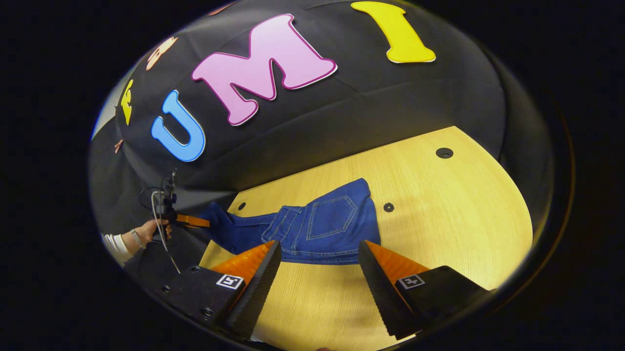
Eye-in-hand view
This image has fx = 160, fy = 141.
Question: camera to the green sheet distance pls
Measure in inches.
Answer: I don't see any green sheet in this image.

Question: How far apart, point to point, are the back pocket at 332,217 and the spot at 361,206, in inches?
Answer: 3.0 inches

